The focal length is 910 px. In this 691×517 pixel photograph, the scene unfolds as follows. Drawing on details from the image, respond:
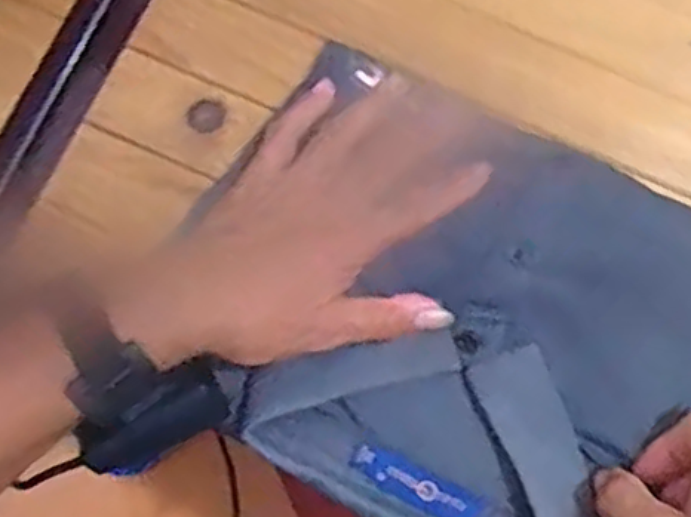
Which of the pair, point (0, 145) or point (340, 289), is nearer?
point (340, 289)

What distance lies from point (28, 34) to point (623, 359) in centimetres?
37.1

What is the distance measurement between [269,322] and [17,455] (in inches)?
4.68

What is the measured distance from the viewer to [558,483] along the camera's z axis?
44.0cm

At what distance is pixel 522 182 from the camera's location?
0.461 m

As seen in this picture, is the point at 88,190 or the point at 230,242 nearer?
the point at 230,242

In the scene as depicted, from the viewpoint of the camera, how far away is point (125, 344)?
0.398 metres

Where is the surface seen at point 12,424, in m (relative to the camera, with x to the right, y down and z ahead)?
(-0.134, 0.067, 0.383)

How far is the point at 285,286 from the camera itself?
435 millimetres

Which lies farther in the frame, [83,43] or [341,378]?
[83,43]

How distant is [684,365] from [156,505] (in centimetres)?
53.0

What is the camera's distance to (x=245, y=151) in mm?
491

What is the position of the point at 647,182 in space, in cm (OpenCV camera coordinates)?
(15.5, -3.9, 45.6)

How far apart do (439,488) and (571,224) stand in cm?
14.9

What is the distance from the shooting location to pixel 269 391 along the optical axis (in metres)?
0.458

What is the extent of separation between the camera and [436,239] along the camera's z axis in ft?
1.496

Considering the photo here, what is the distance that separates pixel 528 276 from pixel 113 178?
227mm

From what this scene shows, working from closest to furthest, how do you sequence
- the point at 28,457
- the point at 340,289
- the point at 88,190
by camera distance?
1. the point at 28,457
2. the point at 340,289
3. the point at 88,190

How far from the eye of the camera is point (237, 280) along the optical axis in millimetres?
434

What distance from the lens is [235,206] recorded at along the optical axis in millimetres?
465

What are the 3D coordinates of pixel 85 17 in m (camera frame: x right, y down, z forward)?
(-0.142, -0.133, 0.514)

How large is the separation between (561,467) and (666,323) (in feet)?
0.302

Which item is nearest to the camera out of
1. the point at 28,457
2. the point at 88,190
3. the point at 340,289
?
the point at 28,457
